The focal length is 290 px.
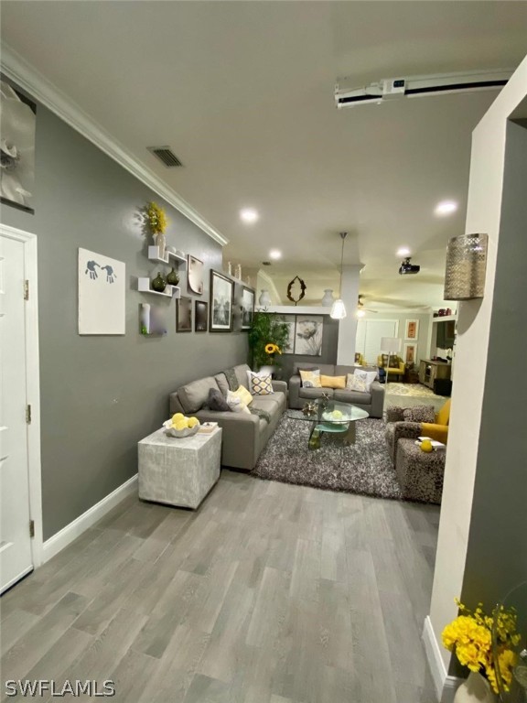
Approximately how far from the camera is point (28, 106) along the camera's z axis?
156 cm

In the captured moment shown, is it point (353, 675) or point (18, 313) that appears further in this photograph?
point (18, 313)

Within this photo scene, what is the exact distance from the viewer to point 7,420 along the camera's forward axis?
61.6 inches

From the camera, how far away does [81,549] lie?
1.91m

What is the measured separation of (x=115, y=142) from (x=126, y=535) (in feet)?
9.33

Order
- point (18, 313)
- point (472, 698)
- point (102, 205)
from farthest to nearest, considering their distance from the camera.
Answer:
point (102, 205) → point (18, 313) → point (472, 698)

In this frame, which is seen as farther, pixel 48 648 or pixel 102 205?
pixel 102 205

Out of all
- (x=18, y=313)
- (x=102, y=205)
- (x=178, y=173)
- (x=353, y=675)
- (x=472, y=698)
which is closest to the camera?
(x=472, y=698)

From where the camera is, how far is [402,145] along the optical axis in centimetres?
200

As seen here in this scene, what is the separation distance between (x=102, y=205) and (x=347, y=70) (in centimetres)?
178

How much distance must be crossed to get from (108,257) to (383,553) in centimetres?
290

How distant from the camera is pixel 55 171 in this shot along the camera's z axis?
175 cm

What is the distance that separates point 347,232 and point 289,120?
217 cm

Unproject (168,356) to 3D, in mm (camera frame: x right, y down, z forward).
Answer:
(-1025, 54, 3107)

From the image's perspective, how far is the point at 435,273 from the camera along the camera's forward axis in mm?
6094

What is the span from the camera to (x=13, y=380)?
1.57 meters

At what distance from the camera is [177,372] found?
3.29 m

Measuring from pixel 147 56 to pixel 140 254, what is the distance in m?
1.39

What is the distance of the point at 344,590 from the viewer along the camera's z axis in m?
1.67

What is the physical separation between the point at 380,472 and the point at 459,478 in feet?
6.54

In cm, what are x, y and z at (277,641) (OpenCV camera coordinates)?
(7, 139, 138)

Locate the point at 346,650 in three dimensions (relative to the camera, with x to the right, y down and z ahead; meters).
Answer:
(0.39, 1.41, 1.35)

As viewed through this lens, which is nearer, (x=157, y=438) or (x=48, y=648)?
(x=48, y=648)
